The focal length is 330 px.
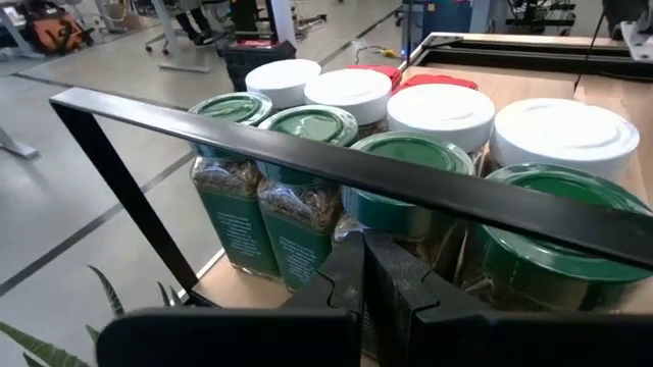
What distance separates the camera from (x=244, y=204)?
172 mm

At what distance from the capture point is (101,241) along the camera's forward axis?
1.467 metres

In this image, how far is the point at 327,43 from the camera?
294.9 centimetres

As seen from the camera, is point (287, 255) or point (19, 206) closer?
point (287, 255)

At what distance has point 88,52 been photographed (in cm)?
368.7

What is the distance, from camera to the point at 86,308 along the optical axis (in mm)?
1196

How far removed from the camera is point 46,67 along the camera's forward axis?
3478 millimetres

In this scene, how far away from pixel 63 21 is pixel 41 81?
663mm

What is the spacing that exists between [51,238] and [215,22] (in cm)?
243.2

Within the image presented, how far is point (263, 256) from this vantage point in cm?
19.7

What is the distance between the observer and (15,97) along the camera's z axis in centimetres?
292.9

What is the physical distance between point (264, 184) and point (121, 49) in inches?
178.49

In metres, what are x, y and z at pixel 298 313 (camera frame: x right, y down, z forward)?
(-0.003, 0.013, 0.035)

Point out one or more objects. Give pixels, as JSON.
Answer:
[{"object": "green-lidded jar", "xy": [391, 215]}]

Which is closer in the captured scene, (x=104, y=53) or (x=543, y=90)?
(x=543, y=90)

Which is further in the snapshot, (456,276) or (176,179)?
(176,179)

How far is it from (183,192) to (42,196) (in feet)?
2.573

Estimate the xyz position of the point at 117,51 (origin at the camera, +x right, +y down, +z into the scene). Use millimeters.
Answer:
(-2390, -1530, 3704)
